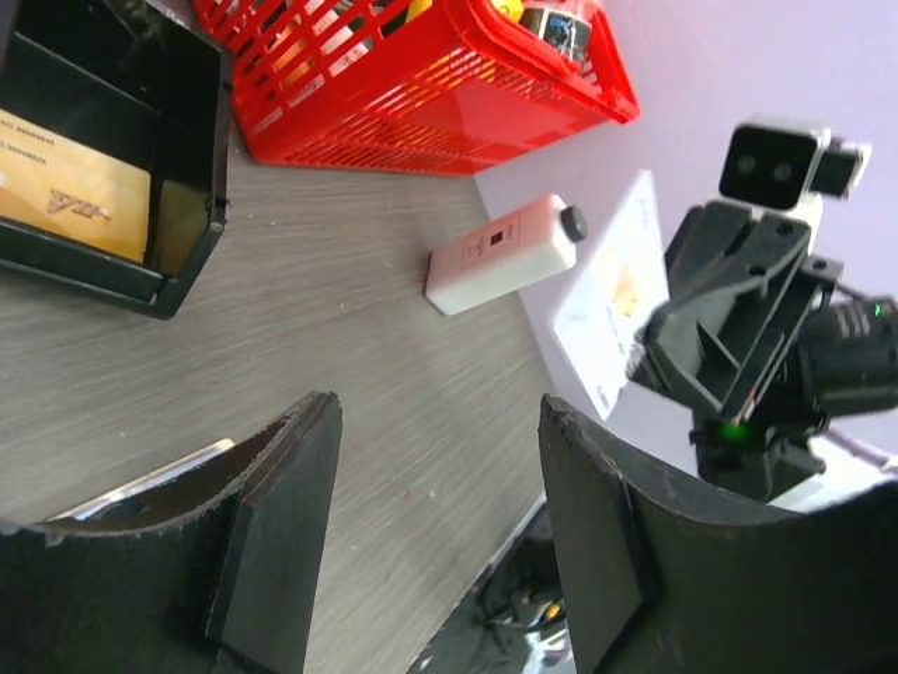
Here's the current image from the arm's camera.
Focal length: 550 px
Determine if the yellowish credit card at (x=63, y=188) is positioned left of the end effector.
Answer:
Yes
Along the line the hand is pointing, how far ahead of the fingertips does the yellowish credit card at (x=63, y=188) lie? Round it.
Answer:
0.19 m
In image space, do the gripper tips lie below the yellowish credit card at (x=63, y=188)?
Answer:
Yes
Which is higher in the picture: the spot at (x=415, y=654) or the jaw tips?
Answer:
The jaw tips
